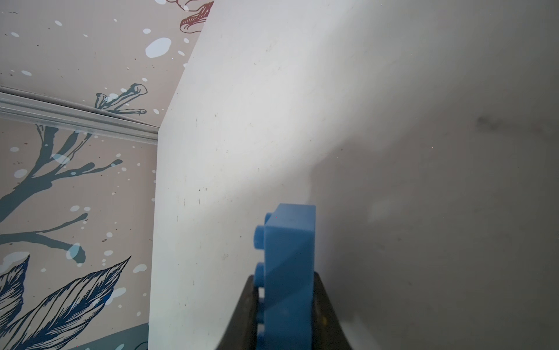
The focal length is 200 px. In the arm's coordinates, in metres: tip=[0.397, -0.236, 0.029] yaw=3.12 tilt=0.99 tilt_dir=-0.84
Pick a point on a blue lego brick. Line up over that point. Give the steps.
Blue lego brick: pixel (288, 308)
Going straight down, the gripper lands at: (306, 272)
Offset right in the picture ≈ 0.020 m (as if seen from straight overhead; perspective puts the point's pixel left of the landing spot)
Offset up in the picture ≈ -0.001 m
Picture right, in the arm's axes = (cos(yaw), sin(yaw)) = (cos(3.12), sin(3.12)) = (-1.000, 0.022)
Picture up, in the arm's axes = (-sin(yaw), cos(yaw)) = (-0.022, -1.000)
Move = offset right · picture right + offset up · picture up = 0.020 · (-1.000, 0.022) + (-0.001) · (-0.022, -1.000) = (-0.020, 0.001) m
Target = tip + move = (0.397, -0.236) + (-0.020, 0.001) = (0.377, -0.235) m
Length of the move = √((-0.020)² + 0.001²) = 0.02002 m
Lined up before the move (within 0.02 m)? 0.02002 ≥ 0.02, so no
